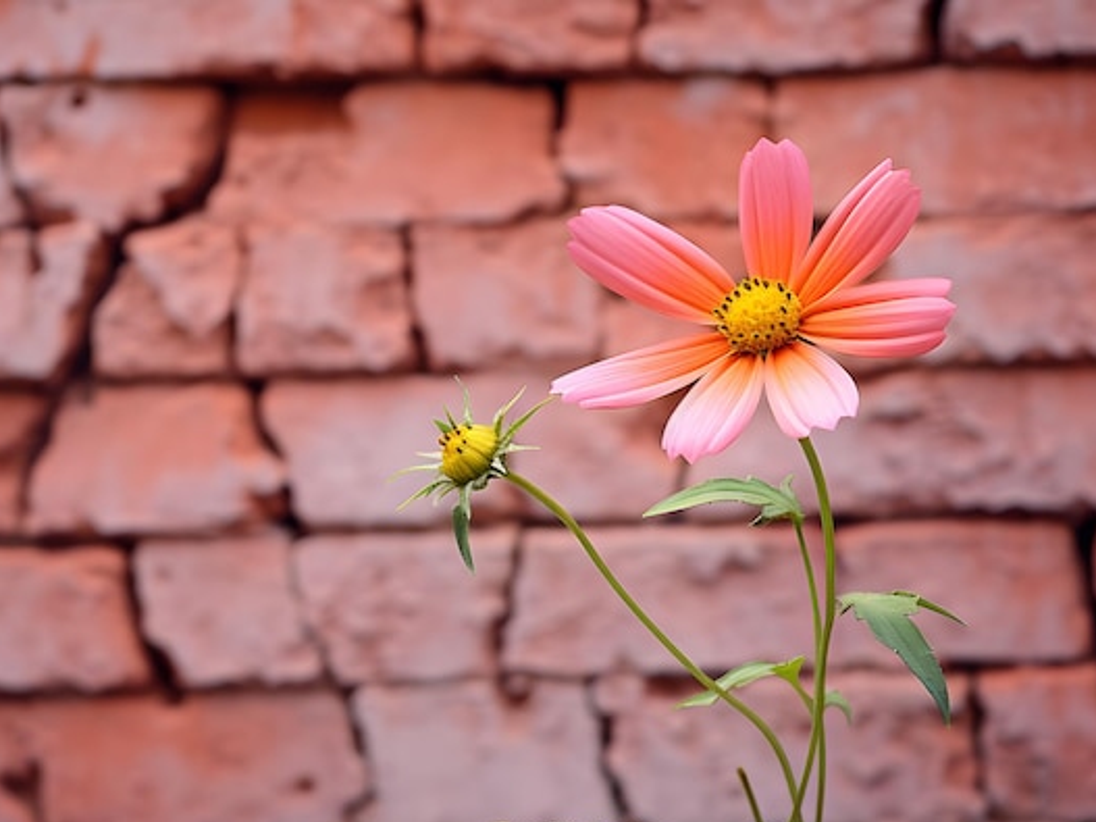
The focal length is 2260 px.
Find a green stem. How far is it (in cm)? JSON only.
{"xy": [820, 650], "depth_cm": 48.5}
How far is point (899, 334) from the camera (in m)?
0.44
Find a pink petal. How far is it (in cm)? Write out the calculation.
Pixel: (641, 373)
Edges: (554, 394), (726, 348)
Apparent size = sqrt((726 - 554)^2 + (394 - 348)^2) = 178 px
Real size ≈ 3.6 cm
Distance from the camera = focal length * real size / apparent size = 2260 * 3.6 / 178 = 45.7 cm
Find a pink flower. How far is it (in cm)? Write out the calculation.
Pixel: (760, 306)
Edges: (552, 386), (947, 281)
Apparent size = sqrt((947 - 552)^2 + (386 - 281)^2) = 409 px
Real size ≈ 8.2 cm
Distance from the camera = focal length * real size / apparent size = 2260 * 8.2 / 409 = 45.3 cm
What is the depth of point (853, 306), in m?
0.45
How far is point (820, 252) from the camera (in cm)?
45.6
